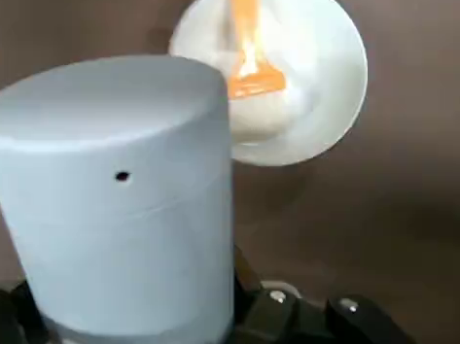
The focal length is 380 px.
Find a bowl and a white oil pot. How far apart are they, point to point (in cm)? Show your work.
Bowl: at (300, 76), depth: about 23.9 cm
White oil pot: at (119, 195), depth: about 6.9 cm
Offset in the image plane: about 10.2 cm
Depth offset = 23.9 - 6.9 = 17.0 cm
Distance = sqrt(offset in the image plane^2 + depth offset^2) = sqrt(10.2^2 + 17.0^2) = 19.8 cm
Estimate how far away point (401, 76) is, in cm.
27.4
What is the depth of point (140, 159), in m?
0.07
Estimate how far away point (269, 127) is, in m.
0.23
